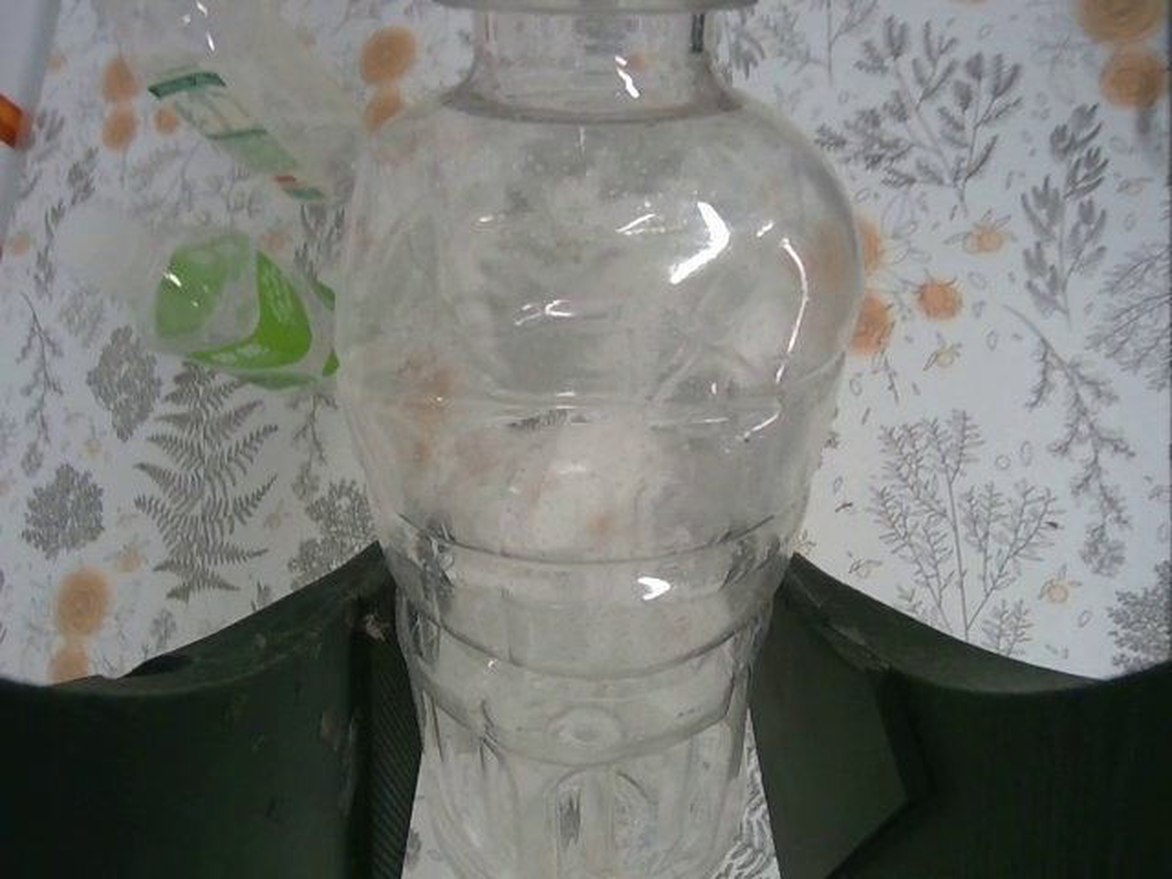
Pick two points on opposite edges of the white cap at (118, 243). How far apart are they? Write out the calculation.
Actual span ≈ 3.0 cm
Edge pixels: (94, 286), (133, 219)
Span in pixels = sqrt((133 - 94)^2 + (286 - 219)^2) = 78 px
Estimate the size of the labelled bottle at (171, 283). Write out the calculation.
Actual span ≈ 12.4 cm
Edge pixels: (57, 245), (329, 336)
Span in pixels = sqrt((329 - 57)^2 + (336 - 245)^2) = 287 px
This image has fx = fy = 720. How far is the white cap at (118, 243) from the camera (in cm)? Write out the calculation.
Depth = focal length * actual span / span in pixels = 720 * 3.0 / 78 = 27.7 cm
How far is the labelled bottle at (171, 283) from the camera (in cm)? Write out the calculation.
Depth = focal length * actual span / span in pixels = 720 * 12.4 / 287 = 31.1 cm
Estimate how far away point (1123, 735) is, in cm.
4.2
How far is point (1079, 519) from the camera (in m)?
0.323
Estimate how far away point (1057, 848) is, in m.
0.048
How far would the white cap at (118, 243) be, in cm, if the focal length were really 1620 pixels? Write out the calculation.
Depth = focal length * actual span / span in pixels = 1620 * 3.0 / 78 = 62.3 cm
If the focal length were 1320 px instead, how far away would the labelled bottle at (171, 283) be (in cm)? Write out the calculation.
Depth = focal length * actual span / span in pixels = 1320 * 12.4 / 287 = 57.0 cm
